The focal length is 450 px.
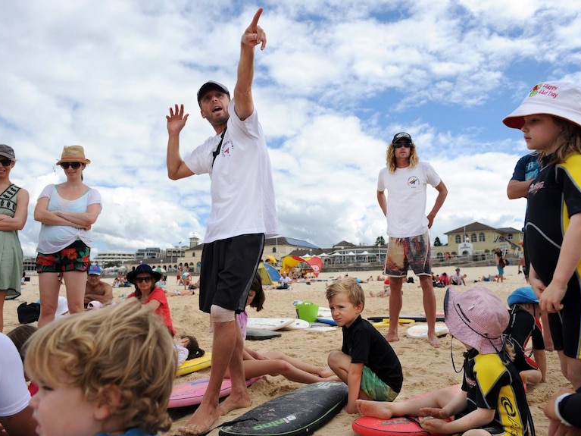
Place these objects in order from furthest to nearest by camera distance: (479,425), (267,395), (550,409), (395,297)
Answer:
(395,297) > (267,395) > (479,425) > (550,409)

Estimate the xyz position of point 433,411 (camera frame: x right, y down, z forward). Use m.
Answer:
(0.83, 1.13, 2.62)

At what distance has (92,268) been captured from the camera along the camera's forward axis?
707 centimetres

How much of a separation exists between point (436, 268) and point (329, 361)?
126 ft

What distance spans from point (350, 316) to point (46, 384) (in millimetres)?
2231

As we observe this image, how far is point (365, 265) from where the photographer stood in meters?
49.0

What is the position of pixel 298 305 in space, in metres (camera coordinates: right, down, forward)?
(0.13, 1.58, 8.10)

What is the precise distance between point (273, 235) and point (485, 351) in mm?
1569

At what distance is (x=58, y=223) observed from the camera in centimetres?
422

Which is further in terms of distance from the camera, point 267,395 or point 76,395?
point 267,395

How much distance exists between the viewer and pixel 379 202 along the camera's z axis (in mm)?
6031

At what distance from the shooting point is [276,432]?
2.46 meters

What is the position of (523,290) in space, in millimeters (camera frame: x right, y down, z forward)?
(1970, 610, 3821)

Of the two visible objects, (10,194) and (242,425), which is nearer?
(242,425)

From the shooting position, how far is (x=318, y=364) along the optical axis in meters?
4.44

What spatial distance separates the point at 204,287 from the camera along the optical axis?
3.23 metres

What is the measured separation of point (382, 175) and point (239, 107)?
10.2 feet

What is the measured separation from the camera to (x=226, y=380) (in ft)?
11.9

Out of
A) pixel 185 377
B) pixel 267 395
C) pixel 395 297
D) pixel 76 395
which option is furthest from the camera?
pixel 395 297

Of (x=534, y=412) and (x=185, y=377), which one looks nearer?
(x=534, y=412)

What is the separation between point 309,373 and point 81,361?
2.88 meters

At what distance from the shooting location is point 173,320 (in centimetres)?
803

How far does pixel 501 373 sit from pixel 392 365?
98cm
